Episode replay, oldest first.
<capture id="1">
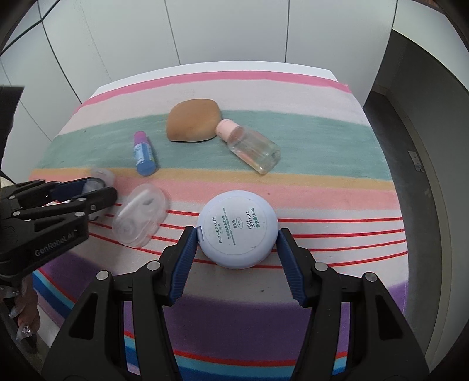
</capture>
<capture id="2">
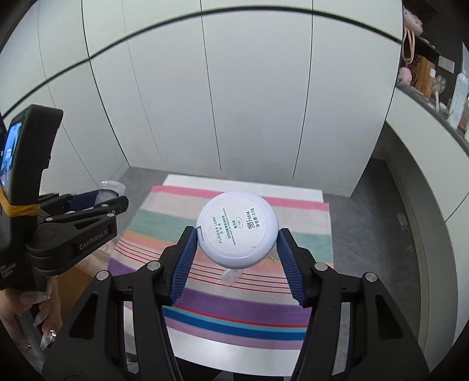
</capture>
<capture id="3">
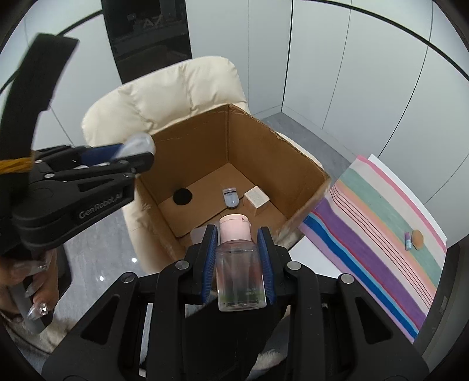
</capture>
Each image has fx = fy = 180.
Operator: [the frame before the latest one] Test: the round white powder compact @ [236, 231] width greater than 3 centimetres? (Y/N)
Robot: Y
